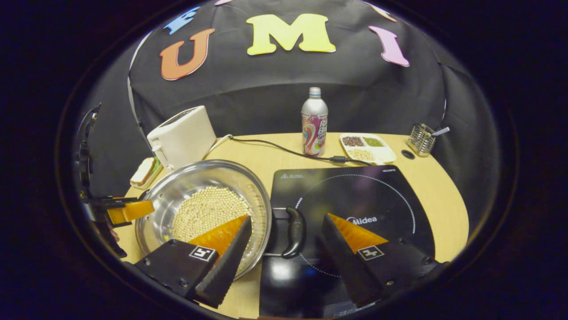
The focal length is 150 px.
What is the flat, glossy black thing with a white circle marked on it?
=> It is a Midea induction cooktop.
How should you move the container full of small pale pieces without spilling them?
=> Grip it firmly by its handle, keep it level and move it slowly.
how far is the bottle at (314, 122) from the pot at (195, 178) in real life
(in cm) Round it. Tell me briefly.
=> As the crow flies, the pot at (195, 178) to the bottle at (314, 122) is 30 cm.
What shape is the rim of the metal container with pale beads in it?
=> Its rim is round.
